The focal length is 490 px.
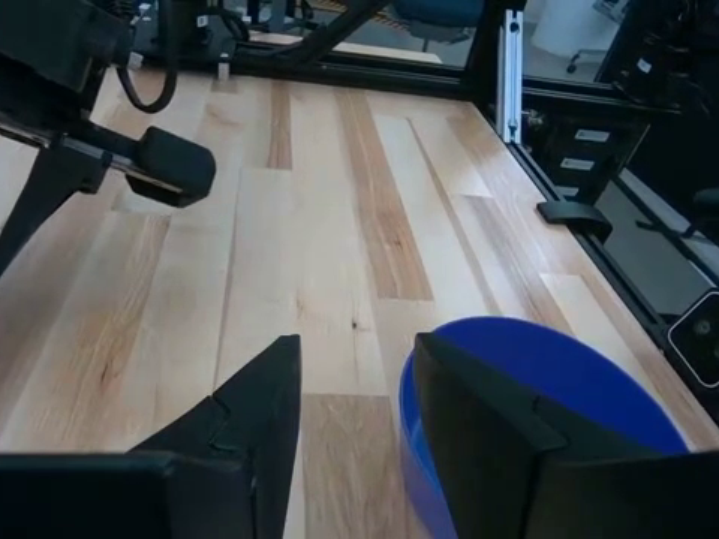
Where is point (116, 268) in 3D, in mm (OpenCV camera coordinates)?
(-153, -1, 291)

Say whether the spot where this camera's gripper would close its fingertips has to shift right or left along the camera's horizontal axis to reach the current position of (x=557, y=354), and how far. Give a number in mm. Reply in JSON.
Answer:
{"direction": "right", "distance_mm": 98}

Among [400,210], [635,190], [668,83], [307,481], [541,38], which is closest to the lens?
[307,481]

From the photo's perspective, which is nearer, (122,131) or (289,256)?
(289,256)

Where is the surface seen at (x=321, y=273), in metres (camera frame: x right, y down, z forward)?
(-0.026, 0.003, 0.326)

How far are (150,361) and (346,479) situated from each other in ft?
0.38

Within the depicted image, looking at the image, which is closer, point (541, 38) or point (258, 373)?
point (258, 373)

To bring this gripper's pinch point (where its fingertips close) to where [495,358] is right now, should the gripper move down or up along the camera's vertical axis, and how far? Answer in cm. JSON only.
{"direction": "down", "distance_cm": 2.6}

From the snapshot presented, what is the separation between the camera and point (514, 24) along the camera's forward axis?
0.56 m

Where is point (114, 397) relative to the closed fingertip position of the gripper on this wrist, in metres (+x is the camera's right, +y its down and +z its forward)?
(-0.120, 0.042, 0.116)

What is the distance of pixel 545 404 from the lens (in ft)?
0.24

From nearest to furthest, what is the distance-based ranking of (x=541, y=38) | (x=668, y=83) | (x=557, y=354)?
1. (x=557, y=354)
2. (x=668, y=83)
3. (x=541, y=38)

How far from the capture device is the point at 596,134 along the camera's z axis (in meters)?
0.68

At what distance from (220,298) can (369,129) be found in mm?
296

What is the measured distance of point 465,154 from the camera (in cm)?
50.8

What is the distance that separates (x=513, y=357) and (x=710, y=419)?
0.426ft

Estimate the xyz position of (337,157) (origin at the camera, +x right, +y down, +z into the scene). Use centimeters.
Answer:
(-2.1, -10.4, 45.4)

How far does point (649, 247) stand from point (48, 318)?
2374mm

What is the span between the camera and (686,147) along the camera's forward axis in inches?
96.64

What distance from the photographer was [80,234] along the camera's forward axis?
1.014 feet

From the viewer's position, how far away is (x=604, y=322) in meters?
0.34

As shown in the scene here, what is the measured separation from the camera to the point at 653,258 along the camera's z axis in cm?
210.4

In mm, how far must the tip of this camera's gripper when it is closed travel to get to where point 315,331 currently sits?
179

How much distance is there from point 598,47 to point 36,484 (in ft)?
13.96

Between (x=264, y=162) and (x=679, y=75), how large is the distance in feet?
1.81

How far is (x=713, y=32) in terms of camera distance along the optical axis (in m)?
0.61

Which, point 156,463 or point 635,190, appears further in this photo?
point 635,190
